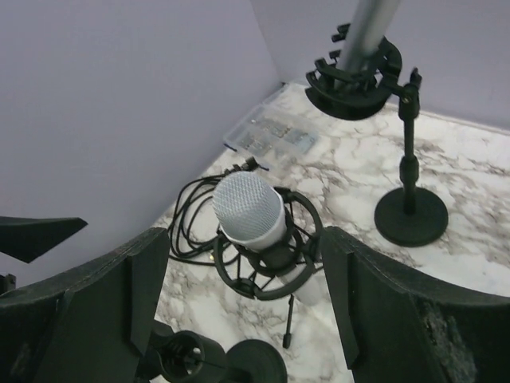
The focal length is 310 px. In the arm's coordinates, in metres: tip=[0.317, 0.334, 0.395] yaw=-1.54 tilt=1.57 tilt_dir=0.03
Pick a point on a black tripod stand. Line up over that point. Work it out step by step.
Black tripod stand: at (185, 357)
Where the gripper would land: (353, 374)
Gap right in the image ~ -0.129 m
Gap up in the image ~ -0.009 m (measured in the arm's xy plane; from this camera angle, the point appears above the landing spot)
Image right, in the arm's axes = (cos(yaw), sin(yaw)) = (cos(-1.54), sin(-1.54)) = (0.031, -1.000)
Image up, in the arm's axes = (-sin(yaw), cos(yaw)) = (1.000, 0.031)
Move = gap right * image right + gap up * image up = -0.129 * (0.031, -1.000) + (-0.009) * (1.000, 0.031) = (-0.013, 0.129) m
Goal = tip + move = (0.317, 0.334) + (-0.013, 0.129) = (0.304, 0.463) m
Length of the move = sqrt((-0.013)**2 + 0.129**2) = 0.130 m
Lined up to begin with (within 0.02 m)? 0.130 >= 0.02, so no
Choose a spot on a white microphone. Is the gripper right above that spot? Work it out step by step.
White microphone: at (249, 207)
Where the gripper would land: (353, 374)
Gap right in the image ~ -0.012 m
Gap up in the image ~ 0.043 m
Image right, in the arm's axes = (cos(yaw), sin(yaw)) = (cos(-1.54), sin(-1.54)) = (0.031, -1.000)
Image up, in the arm's axes = (-sin(yaw), cos(yaw)) = (1.000, 0.031)
Move = gap right * image right + gap up * image up = -0.012 * (0.031, -1.000) + 0.043 * (1.000, 0.031) = (0.043, 0.013) m
Goal = tip + move = (0.317, 0.334) + (0.043, 0.013) = (0.360, 0.347) m
Length of the move = sqrt(0.043**2 + 0.013**2) = 0.045 m
Lined up (within 0.02 m)? 0.045 >= 0.02, so no
